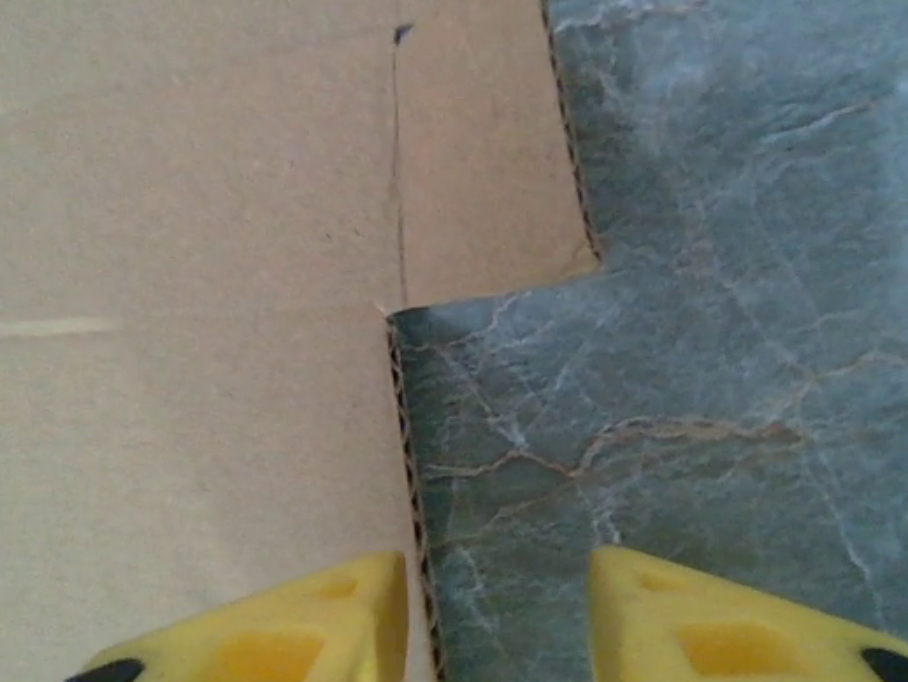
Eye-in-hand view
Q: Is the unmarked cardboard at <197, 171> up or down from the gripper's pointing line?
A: Up
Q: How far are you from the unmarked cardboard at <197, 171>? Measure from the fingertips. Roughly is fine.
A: Approx. 8 centimeters
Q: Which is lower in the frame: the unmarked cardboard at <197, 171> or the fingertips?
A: The fingertips
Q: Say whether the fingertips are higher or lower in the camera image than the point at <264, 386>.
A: Lower
